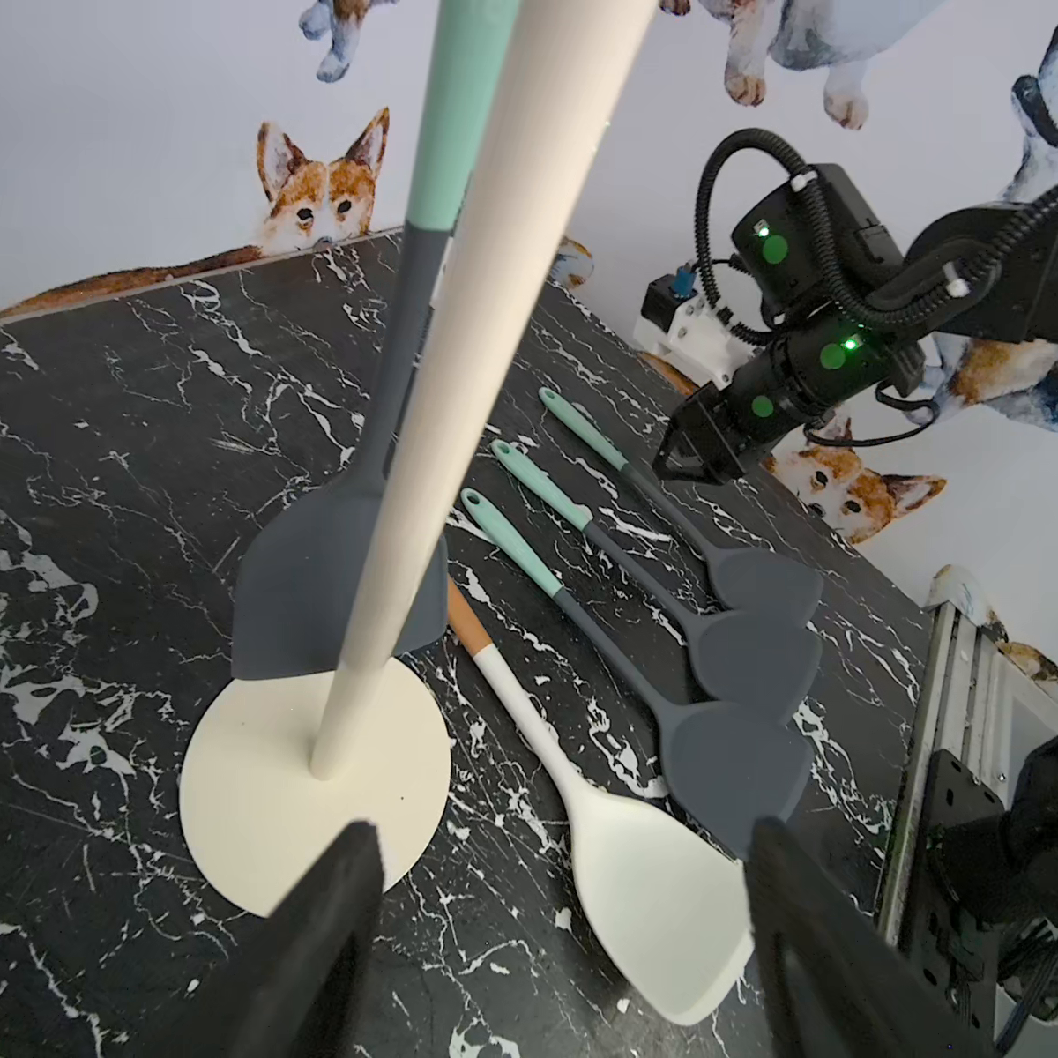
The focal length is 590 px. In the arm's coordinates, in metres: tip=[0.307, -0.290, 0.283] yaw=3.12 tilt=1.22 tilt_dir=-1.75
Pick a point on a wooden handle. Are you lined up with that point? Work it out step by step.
Wooden handle: at (473, 641)
Where the gripper would land if lowered vertically: (344, 995)
Error right in the picture ~ 0.038 m
Error up in the picture ~ 0.176 m
Picture right, in the arm's axes = (cos(yaw), sin(yaw)) = (cos(3.12), sin(3.12)) = (-1.000, 0.022)
Picture up, in the arm's axes = (-sin(yaw), cos(yaw)) = (-0.022, -1.000)
Move = error right * picture right + error up * picture up = 0.038 * (-1.000, 0.022) + 0.176 * (-0.022, -1.000) = (-0.042, -0.175) m
Target = tip + move = (0.307, -0.290) + (-0.042, -0.175) = (0.265, -0.465) m
Distance to move = sqrt((-0.042)**2 + (-0.175)**2) = 0.180 m
Lined up (within 0.02 m)? 0.180 >= 0.02, so no
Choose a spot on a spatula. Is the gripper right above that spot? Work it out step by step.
Spatula: at (731, 758)
Where the gripper would land if lowered vertically: (344, 995)
Error right in the picture ~ 0.224 m
Error up in the picture ~ 0.126 m
Picture right, in the arm's axes = (cos(yaw), sin(yaw)) = (cos(3.12), sin(3.12)) = (-1.000, 0.022)
Picture up, in the arm's axes = (-sin(yaw), cos(yaw)) = (-0.022, -1.000)
Move = error right * picture right + error up * picture up = 0.224 * (-1.000, 0.022) + 0.126 * (-0.022, -1.000) = (-0.227, -0.121) m
Target = tip + move = (0.307, -0.290) + (-0.227, -0.121) = (0.080, -0.411) m
Distance to move = sqrt((-0.227)**2 + (-0.121)**2) = 0.257 m
Lined up (within 0.02 m)? 0.257 >= 0.02, so no
